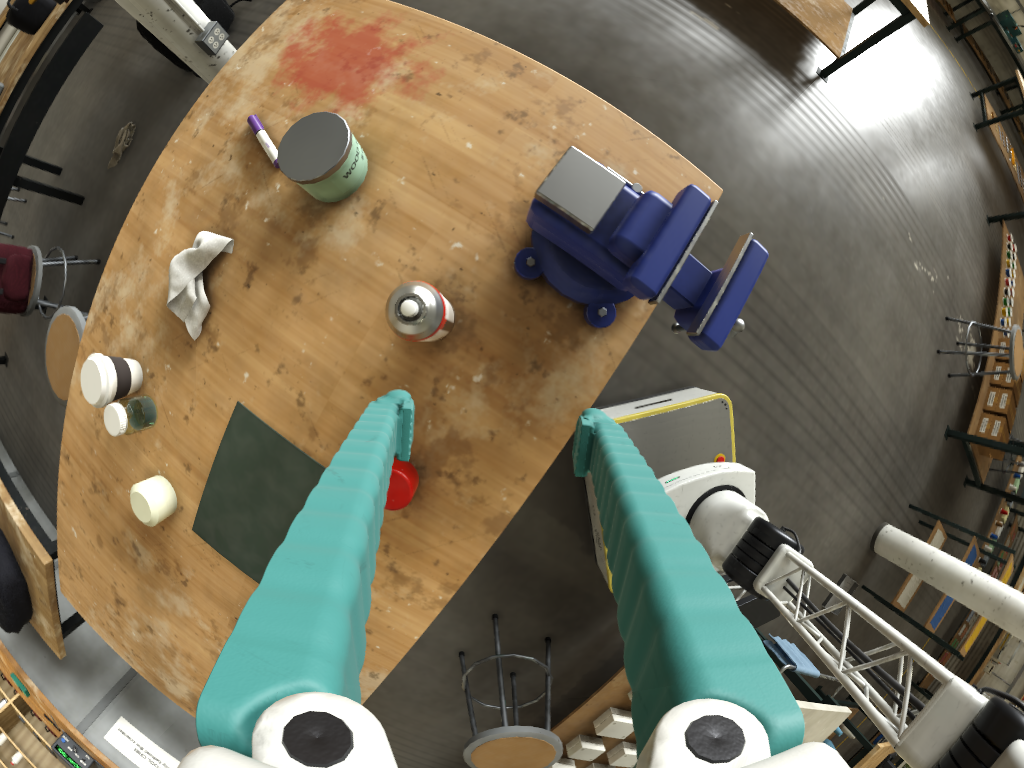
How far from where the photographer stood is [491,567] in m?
1.509

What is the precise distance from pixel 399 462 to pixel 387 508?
68 millimetres

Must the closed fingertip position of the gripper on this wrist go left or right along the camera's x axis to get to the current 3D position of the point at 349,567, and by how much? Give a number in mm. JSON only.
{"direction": "left", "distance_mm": 25}

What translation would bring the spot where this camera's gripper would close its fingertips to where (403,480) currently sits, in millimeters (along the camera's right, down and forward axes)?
(-134, 95, 220)

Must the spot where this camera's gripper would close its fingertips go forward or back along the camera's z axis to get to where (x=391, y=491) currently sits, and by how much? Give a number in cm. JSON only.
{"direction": "forward", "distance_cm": 22.1}

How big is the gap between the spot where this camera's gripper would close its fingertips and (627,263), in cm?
25.9

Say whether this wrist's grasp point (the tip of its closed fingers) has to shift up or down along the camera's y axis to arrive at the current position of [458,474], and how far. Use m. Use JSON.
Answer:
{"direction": "down", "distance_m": 0.097}

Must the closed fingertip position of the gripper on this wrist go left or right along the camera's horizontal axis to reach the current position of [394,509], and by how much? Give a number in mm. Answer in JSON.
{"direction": "left", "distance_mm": 150}

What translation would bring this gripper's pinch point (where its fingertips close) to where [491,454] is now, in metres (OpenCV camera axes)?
(-0.017, 0.066, 0.277)

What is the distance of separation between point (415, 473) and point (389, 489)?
0.052 metres

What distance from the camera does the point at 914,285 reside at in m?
1.529

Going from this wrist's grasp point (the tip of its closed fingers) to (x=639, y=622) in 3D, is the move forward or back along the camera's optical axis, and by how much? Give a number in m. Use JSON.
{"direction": "back", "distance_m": 0.215}

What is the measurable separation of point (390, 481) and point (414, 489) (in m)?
0.037

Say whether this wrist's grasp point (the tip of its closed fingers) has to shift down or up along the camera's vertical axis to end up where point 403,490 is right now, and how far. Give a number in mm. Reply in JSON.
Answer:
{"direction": "down", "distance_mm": 109}

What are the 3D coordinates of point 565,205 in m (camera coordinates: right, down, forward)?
(0.059, -0.198, 0.415)

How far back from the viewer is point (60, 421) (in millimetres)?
1286

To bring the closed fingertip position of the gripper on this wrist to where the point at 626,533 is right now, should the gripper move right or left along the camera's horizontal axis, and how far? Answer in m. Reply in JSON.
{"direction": "right", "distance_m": 0.051}

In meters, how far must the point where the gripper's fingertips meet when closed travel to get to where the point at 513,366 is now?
0.272

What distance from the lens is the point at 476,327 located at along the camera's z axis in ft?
1.826

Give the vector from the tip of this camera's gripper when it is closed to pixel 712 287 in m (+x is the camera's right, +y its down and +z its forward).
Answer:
(0.245, -0.148, 0.117)
